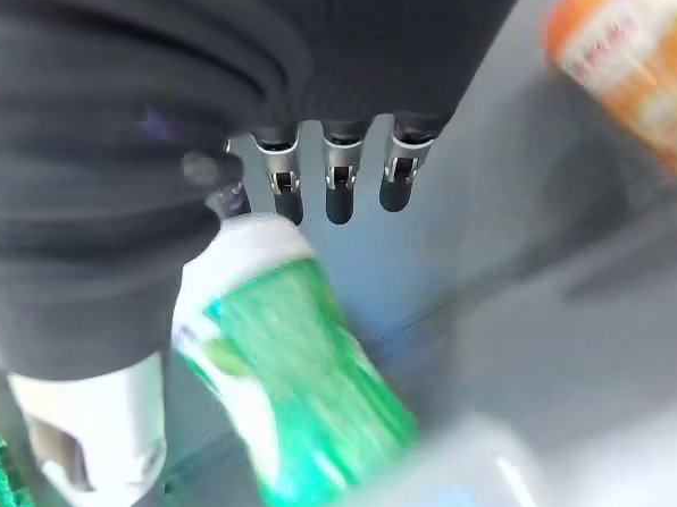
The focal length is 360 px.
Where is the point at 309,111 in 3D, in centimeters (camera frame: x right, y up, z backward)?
(-0.6, 2.9, -7.5)

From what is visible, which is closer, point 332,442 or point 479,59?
point 479,59

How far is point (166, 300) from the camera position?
0.225 ft

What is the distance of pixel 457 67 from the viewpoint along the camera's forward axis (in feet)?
0.239

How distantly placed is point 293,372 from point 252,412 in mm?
16

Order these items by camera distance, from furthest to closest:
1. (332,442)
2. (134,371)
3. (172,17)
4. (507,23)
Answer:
(507,23) > (332,442) > (134,371) > (172,17)

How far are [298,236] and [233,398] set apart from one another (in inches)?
2.14

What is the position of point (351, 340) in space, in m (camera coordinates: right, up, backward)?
(0.004, -0.029, -0.116)

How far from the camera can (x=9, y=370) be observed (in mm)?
60

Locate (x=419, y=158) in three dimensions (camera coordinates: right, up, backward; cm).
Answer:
(2.8, 3.4, -13.1)

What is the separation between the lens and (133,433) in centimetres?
7.1

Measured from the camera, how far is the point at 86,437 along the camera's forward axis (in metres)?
0.066

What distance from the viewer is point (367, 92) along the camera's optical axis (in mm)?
73

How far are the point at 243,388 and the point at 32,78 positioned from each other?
8.4cm

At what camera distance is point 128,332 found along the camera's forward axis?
2.52 inches

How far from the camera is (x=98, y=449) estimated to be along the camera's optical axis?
6.8 centimetres

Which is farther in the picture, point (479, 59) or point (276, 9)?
point (479, 59)

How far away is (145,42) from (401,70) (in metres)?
0.045

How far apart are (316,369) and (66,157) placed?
0.080m

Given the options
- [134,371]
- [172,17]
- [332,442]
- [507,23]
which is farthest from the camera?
[507,23]

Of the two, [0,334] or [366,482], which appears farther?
[366,482]

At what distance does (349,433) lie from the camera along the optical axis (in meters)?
0.103

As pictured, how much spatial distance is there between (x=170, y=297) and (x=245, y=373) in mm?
40
